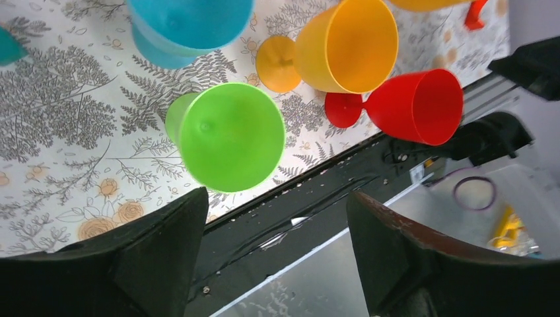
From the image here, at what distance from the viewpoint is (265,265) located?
0.44 meters

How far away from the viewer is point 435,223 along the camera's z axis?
619mm

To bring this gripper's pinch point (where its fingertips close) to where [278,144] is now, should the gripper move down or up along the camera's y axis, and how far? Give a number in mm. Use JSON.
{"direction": "up", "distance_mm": 32}

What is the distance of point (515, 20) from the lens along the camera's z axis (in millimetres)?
606

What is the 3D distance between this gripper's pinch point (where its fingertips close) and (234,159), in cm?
11.7

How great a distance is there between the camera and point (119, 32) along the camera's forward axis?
11.95 inches

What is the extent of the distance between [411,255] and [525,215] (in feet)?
1.57

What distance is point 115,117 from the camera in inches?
12.50

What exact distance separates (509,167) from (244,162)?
40.1 centimetres

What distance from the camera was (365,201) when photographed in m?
0.12

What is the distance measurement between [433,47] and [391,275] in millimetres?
553

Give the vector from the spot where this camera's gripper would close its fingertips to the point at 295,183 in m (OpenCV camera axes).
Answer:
(0.024, 0.015, 0.296)

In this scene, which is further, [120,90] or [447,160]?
[447,160]

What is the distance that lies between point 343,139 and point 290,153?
0.10m

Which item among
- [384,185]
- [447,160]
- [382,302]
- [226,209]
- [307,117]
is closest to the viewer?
[382,302]

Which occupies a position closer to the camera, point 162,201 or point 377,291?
point 377,291

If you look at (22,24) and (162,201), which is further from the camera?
(162,201)

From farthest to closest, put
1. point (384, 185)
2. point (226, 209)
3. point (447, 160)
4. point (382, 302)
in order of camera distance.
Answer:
point (447, 160)
point (384, 185)
point (226, 209)
point (382, 302)

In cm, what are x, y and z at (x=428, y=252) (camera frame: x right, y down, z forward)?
(3.6, 2.2, 6.9)

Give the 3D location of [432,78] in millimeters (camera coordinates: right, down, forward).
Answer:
(169, -93, 315)

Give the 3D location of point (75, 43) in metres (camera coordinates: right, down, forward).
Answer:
(-0.212, -0.121, 0.289)

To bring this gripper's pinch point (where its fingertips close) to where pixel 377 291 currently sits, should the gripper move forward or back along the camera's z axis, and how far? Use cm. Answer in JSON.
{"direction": "back", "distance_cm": 4.8}

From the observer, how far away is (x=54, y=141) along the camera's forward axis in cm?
29.7

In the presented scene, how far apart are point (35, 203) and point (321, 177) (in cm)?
36.6

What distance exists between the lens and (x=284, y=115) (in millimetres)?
411

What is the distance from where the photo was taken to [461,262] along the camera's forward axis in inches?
2.16

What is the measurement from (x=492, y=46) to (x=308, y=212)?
53.9cm
